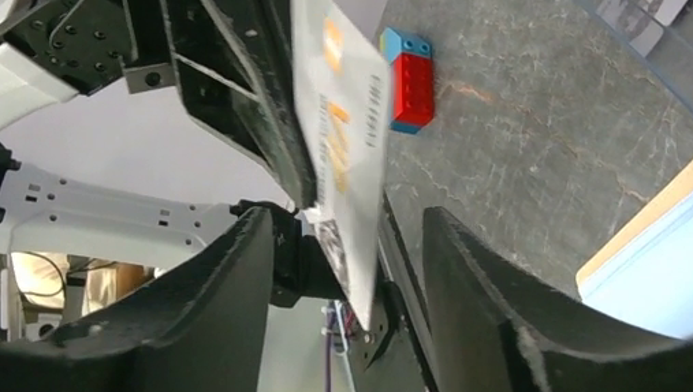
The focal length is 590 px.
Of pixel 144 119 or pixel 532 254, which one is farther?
pixel 144 119

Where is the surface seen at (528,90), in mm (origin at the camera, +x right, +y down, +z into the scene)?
(126, -74, 405)

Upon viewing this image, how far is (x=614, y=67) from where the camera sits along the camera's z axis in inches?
12.98

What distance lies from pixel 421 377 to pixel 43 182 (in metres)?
0.34

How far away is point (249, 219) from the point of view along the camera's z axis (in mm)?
132

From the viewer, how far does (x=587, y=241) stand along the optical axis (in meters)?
0.33

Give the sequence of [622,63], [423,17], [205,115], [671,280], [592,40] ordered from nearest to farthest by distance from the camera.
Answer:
1. [205,115]
2. [671,280]
3. [622,63]
4. [592,40]
5. [423,17]

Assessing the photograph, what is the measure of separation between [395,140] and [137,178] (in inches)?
17.47

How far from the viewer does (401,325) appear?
52.8 centimetres

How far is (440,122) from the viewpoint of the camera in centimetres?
51.7

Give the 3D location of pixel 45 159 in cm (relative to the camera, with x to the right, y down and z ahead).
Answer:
(-41.6, -5.2, 81.6)

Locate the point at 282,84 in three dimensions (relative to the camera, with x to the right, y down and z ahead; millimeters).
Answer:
(-19, -33, 171)

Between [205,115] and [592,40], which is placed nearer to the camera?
[205,115]

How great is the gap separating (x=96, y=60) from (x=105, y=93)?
1.681ft

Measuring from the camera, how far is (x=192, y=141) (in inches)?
33.35

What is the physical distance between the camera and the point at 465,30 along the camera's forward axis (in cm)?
50.0

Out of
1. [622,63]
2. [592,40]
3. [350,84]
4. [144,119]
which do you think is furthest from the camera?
[144,119]

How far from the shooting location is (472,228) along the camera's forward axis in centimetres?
44.7

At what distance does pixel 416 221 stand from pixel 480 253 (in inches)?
16.86

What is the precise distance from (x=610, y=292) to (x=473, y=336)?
26.3cm

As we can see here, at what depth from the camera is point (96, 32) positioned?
11.31 inches

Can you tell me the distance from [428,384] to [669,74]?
11.49 inches

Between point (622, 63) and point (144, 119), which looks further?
point (144, 119)
